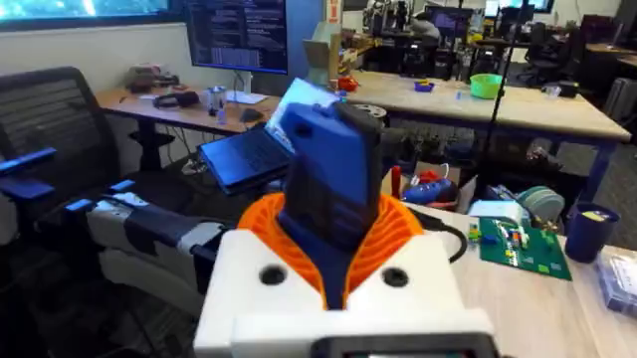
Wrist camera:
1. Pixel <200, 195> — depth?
268.6 centimetres
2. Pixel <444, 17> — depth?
509.9 centimetres
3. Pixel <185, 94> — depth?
196.0 centimetres
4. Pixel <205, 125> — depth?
167.3 centimetres
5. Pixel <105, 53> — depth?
225.6 centimetres
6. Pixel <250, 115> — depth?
174.9 centimetres
